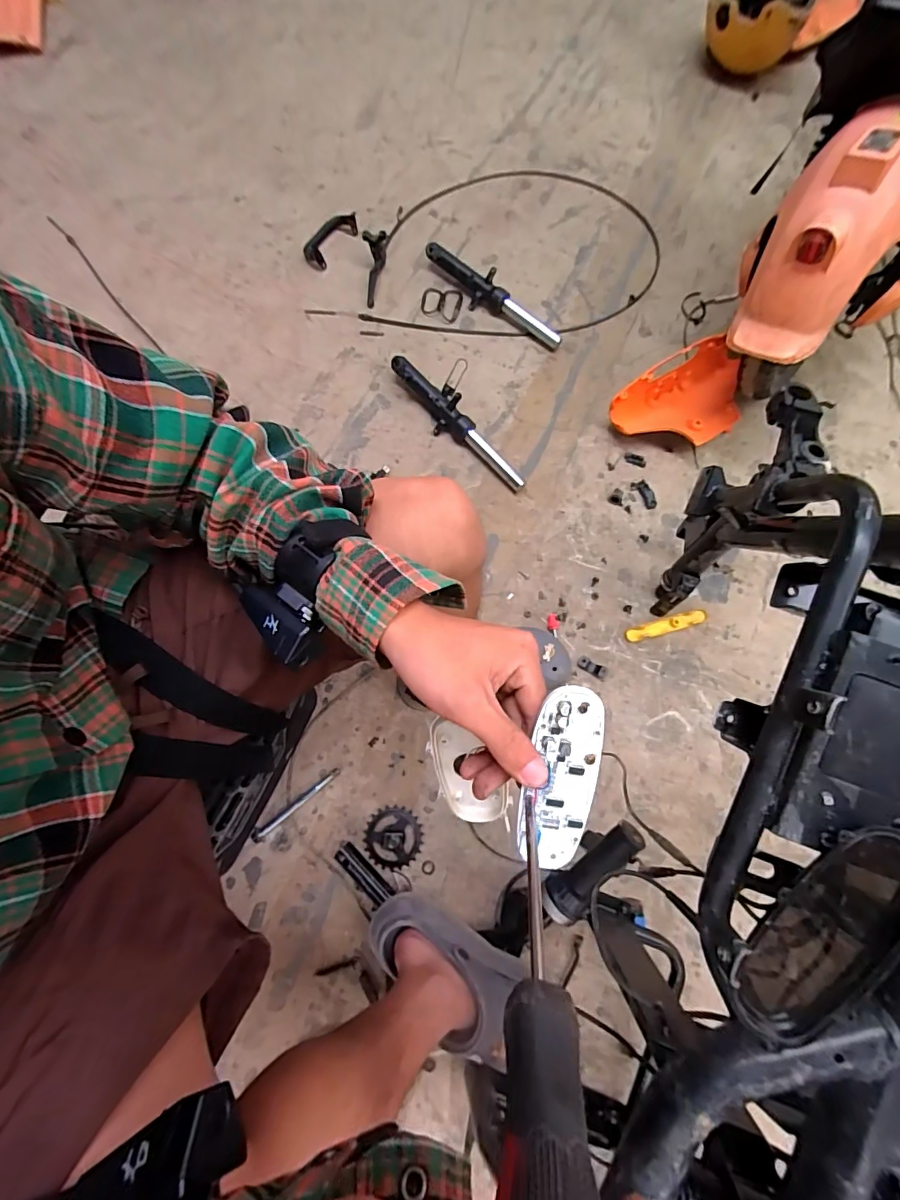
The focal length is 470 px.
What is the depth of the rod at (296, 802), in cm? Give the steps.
Edge pixels: (253, 841), (336, 768)
Actual span ≈ 17.0 cm
Apparent span = √((336 − 253)² + (841 − 768)²) = 111 px
Depth = focal length × actual span ÷ apparent span = 470 × 17.0 ÷ 111 = 72.0 cm
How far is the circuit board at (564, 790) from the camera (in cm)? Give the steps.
Edge pixels: (581, 685), (544, 871)
Actual span ≈ 10.9 cm
Apparent span = √((581 − 544)² + (871 − 685)²) = 190 px
Depth = focal length × actual span ÷ apparent span = 470 × 10.9 ÷ 190 = 27.0 cm
